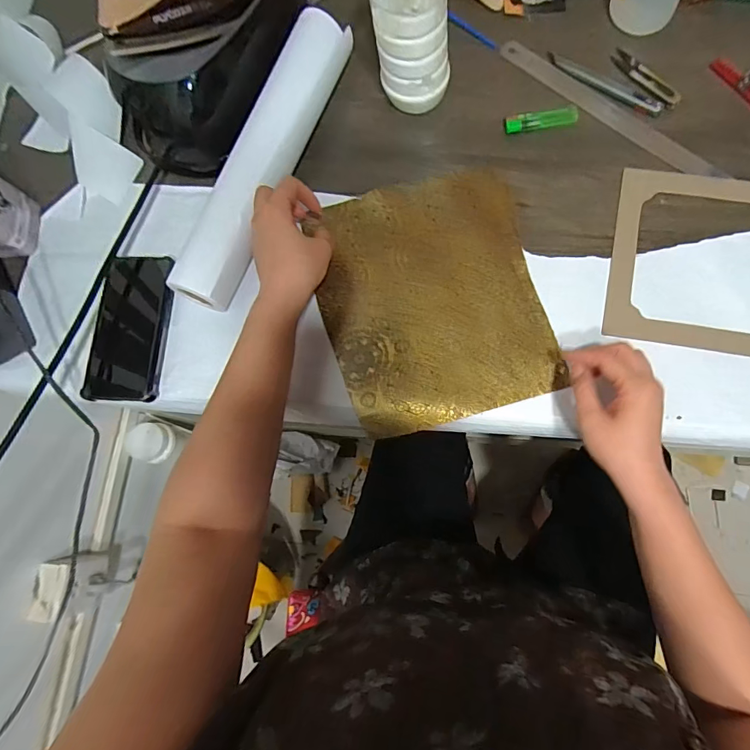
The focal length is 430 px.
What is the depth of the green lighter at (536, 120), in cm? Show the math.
Opposite edges: (503, 126), (578, 114)
Real size across the view ≈ 8.8 cm
Apparent size = √((578 − 503)² + (126 − 114)²) = 76 px
Depth = focal length × real size ÷ apparent size = 430 × 8.8 ÷ 76 = 49.8 cm
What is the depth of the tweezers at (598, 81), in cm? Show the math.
Opposite edges: (549, 59), (662, 112)
Real size across the view ≈ 14.7 cm
Apparent size = √((662 − 549)² + (112 − 59)²) = 125 px
Depth = focal length × real size ÷ apparent size = 430 × 14.7 ÷ 125 = 50.6 cm
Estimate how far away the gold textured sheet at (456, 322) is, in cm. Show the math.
Opposite edges: (394, 186), (467, 417)
Real size across the view ≈ 26.8 cm
Apparent size = √((467 − 394)² + (417 − 186)²) = 242 px
Depth = focal length × real size ÷ apparent size = 430 × 26.8 ÷ 242 = 47.6 cm
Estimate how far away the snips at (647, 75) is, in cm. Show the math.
Opposite edges: (614, 54), (677, 104)
Real size across the view ≈ 9.4 cm
Apparent size = √((677 − 614)² + (104 − 54)²) = 80 px
Depth = focal length × real size ÷ apparent size = 430 × 9.4 ÷ 80 = 50.5 cm
